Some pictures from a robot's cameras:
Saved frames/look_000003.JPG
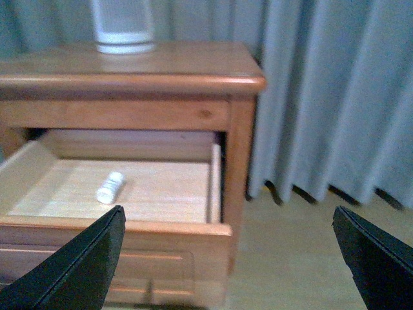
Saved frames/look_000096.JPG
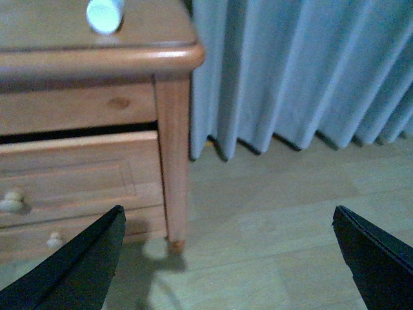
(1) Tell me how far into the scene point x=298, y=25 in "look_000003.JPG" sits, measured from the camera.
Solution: ~645 mm
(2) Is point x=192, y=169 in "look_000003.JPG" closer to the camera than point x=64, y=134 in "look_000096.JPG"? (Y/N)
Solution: N
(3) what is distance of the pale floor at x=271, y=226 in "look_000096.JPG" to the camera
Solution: ~680 mm
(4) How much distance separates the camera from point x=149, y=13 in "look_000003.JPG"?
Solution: ~578 mm
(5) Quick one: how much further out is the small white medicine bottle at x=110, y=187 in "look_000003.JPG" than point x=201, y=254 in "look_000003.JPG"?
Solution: ~144 mm
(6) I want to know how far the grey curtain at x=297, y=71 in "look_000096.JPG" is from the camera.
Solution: ~675 mm
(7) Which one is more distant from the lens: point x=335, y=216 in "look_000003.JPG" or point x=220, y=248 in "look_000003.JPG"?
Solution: point x=220, y=248 in "look_000003.JPG"
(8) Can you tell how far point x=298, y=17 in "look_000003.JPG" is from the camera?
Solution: ~631 mm
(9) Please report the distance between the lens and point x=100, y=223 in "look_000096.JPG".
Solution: ~86 mm
